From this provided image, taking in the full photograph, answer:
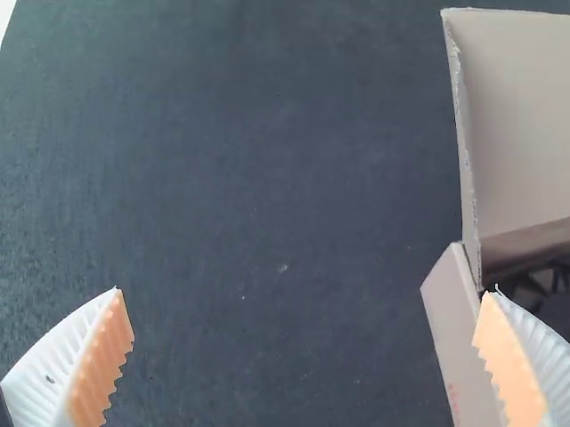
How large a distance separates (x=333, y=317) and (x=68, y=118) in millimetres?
298

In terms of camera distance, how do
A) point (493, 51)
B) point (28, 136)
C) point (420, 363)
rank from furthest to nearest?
point (28, 136), point (420, 363), point (493, 51)

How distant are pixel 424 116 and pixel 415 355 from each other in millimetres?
202

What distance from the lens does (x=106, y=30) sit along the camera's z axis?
450mm

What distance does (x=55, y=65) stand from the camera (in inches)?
16.92

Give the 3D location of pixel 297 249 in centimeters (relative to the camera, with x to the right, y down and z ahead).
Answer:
(-0.7, 1.9, 34.8)

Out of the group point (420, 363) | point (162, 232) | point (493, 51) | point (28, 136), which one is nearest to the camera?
point (493, 51)

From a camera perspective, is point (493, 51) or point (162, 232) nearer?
point (493, 51)

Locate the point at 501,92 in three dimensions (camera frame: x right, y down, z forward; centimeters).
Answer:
(10.4, -7.0, 23.7)

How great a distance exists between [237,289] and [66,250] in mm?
143

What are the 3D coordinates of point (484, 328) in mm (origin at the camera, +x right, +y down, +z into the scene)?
(49, 29, 124)

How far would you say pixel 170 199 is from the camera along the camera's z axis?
363 mm

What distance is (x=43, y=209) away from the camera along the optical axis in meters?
0.358

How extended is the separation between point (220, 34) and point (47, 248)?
0.850ft

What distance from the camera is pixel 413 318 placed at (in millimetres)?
327

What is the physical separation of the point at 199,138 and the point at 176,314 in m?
0.146

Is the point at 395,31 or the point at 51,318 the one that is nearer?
the point at 51,318

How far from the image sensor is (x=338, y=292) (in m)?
0.335

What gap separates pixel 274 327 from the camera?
324mm

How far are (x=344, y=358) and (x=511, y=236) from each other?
0.445 ft

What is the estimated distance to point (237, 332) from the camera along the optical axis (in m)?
0.322

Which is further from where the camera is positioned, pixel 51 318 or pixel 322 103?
pixel 322 103

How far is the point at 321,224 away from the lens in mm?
357
